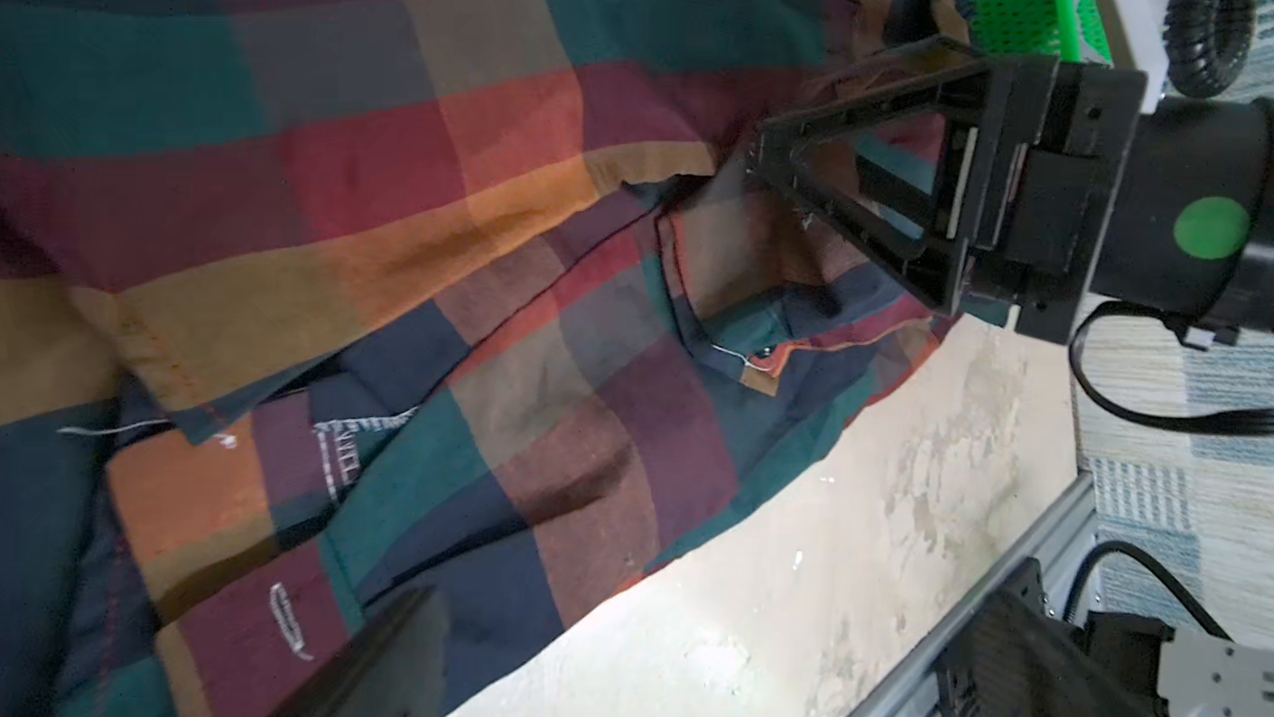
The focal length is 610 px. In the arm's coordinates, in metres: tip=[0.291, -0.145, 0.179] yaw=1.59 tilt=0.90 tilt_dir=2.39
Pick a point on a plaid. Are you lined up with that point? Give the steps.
Plaid: at (324, 213)
Spot straight below the gripper: (403, 486)
Error right in the image ≈ -0.029 m
Error up in the image ≈ 0.084 m
Image right, in the arm's axes = (cos(yaw), sin(yaw)) = (cos(1.59), sin(1.59)) = (-0.019, 1.000)
Image up, in the arm's axes = (-sin(yaw), cos(yaw)) = (-1.000, -0.019)
Move = error right * image right + error up * image up = -0.029 * (-0.019, 1.000) + 0.084 * (-1.000, -0.019) = (-0.083, -0.031) m
New position = tip + move = (0.291, -0.145) + (-0.083, -0.031) = (0.208, -0.176) m
Distance to move = sqrt((-0.083)^2 + (-0.031)^2) = 0.089 m
Lined up (within 0.02 m)? 0.089 >= 0.02, so no
